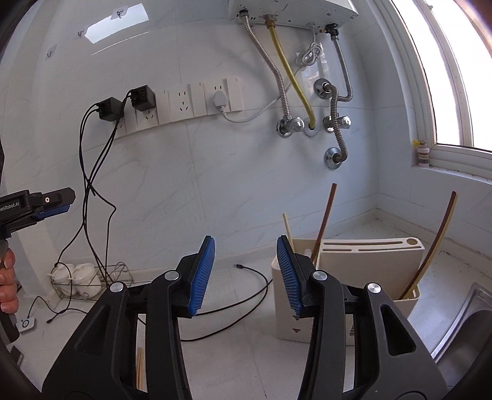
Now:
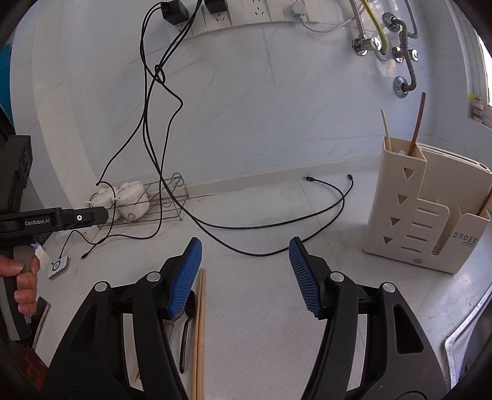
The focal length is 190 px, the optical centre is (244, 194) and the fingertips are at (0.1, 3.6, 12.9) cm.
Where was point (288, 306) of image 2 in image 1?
[206, 382]
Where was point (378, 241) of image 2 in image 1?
[289, 331]
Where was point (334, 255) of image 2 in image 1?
[249, 342]
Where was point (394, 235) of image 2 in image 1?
[301, 327]
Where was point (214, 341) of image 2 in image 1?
out of view
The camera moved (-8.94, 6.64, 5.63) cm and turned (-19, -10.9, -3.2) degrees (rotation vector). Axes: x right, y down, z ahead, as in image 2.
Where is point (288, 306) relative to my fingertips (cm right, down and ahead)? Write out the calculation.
Match in image 1: (206, 382)
Lens distortion: too large to triangulate
Depth ~ 21.4 cm
Right of the camera ~ 5.8 cm
Down from the camera ~ 14.7 cm
From the fingertips = (right, down, depth) - fingertips = (5.8, 14.7, 21.4) - (0.1, 3.6, 12.9) = (5.7, 11.1, 8.5) cm
Between the fingers? no
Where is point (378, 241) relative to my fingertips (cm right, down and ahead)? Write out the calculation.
Match in image 1: (289, 331)
Lens distortion: too large to triangulate
Depth ~ 22.3 cm
Right of the camera ~ 19.9 cm
Down from the camera ~ 7.0 cm
From the fingertips = (right, down, depth) - fingertips = (19.9, 7.0, 22.3) - (0.1, 3.6, 12.9) = (19.8, 3.4, 9.4) cm
Between the fingers? no
